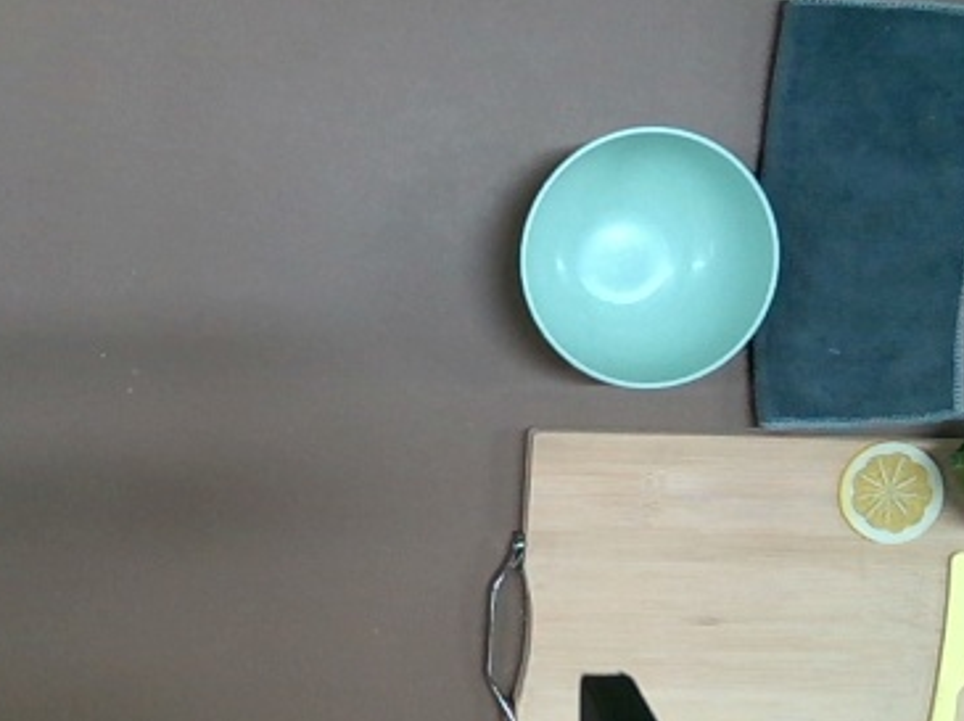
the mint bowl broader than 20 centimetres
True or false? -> False.
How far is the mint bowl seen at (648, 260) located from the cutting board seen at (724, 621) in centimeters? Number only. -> 21
